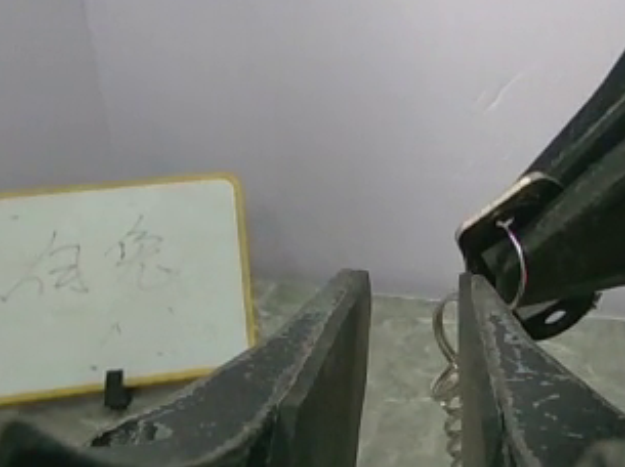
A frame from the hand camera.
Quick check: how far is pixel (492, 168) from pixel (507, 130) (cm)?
4.4
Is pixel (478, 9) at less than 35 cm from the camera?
No.
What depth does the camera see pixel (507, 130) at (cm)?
76.4
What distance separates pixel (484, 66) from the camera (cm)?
74.9
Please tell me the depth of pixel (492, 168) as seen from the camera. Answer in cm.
78.6
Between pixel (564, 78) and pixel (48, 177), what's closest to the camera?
pixel (564, 78)
